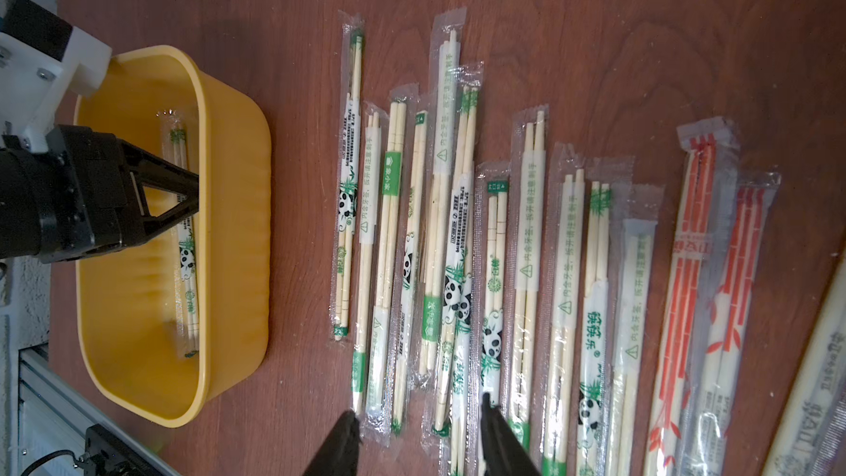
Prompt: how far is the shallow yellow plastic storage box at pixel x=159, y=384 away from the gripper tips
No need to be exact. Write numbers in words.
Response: Twenty-eight centimetres.

